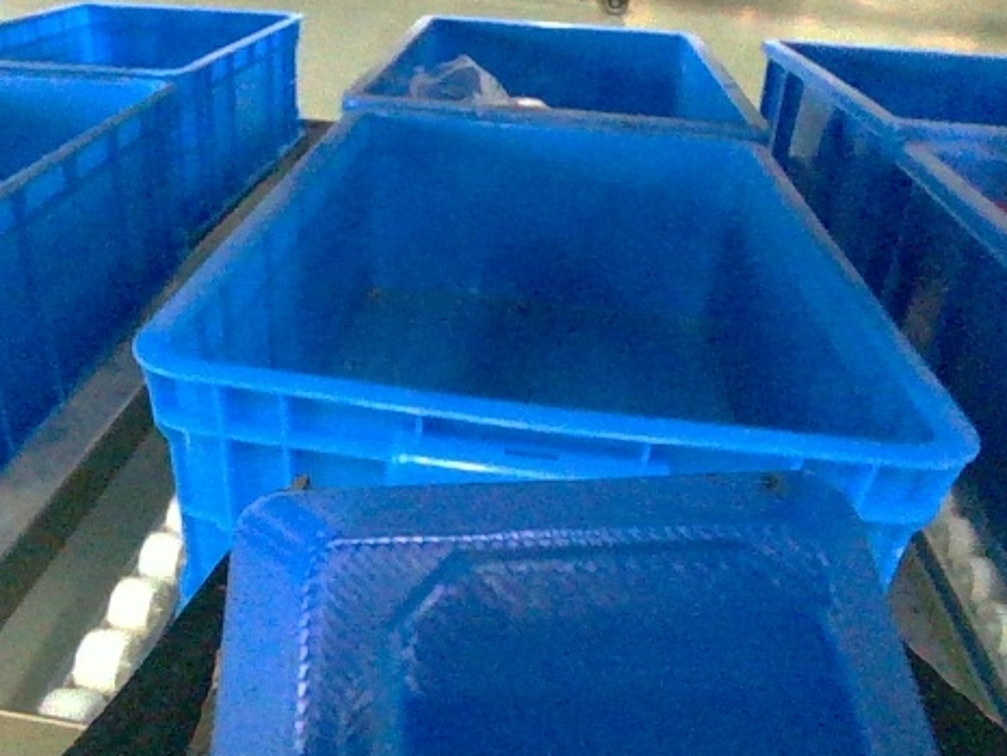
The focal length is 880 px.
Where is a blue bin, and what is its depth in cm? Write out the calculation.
Location: (665, 655)
Edges: (224, 654), (901, 654)
Span in pixels = 901 - 224 = 677 px
Physical span ≈ 4.9 cm
Depth = focal length * physical span / span in pixels = 880 * 4.9 / 677 = 6.4 cm
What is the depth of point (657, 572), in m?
0.06
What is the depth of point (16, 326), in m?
0.52
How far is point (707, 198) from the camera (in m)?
0.69
